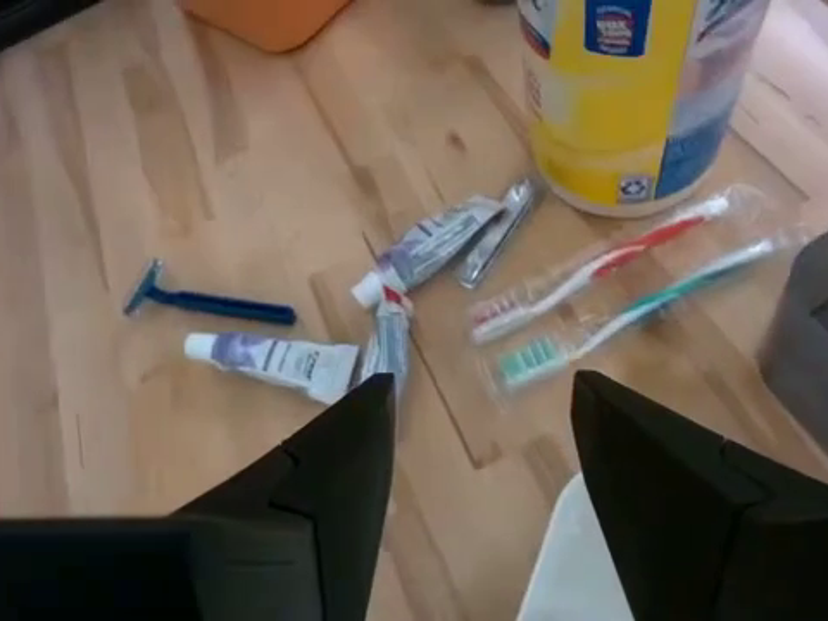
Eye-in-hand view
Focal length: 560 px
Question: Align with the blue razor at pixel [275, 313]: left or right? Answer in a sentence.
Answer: For alignment with the blue razor at pixel [275, 313], the direction of travel is left.

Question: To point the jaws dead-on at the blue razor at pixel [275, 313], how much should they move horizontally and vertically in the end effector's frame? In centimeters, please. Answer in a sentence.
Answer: Aligning the claw with the blue razor at pixel [275, 313] in the gripper frame takes 11.3 cm left and 6.6 cm down.

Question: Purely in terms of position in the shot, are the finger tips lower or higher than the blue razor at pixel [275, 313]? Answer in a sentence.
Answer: The finger tips are lower in the shot.

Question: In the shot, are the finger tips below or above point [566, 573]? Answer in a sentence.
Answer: The finger tips appear above point [566, 573] in the shot.

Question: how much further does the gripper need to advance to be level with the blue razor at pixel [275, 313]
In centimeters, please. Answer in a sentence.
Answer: Projected onto the approach axis, the distance from the fingertips to the blue razor at pixel [275, 313] comes to 22.3 cm.

